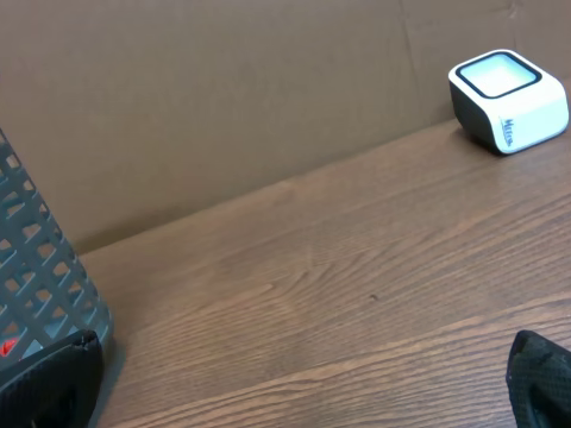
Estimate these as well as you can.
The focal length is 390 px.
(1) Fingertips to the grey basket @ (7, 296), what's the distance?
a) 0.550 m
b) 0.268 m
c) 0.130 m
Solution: b)
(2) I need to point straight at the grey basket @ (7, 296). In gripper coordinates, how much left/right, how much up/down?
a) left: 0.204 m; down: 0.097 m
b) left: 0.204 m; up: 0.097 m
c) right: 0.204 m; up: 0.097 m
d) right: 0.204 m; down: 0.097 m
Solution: a)
